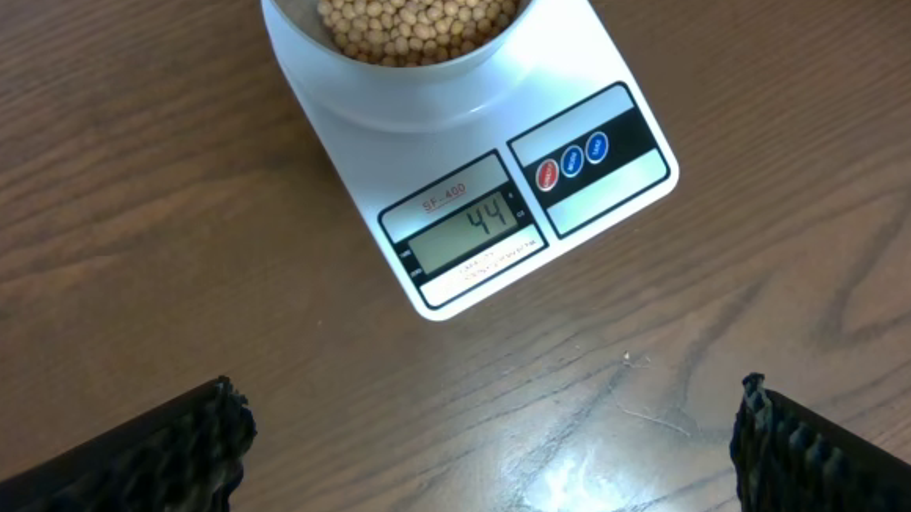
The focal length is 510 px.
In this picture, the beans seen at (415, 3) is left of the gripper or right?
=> left
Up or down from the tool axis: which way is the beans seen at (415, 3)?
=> up
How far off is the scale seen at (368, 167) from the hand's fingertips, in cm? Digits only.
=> 17.7
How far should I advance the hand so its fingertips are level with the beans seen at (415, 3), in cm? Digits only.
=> 17.2
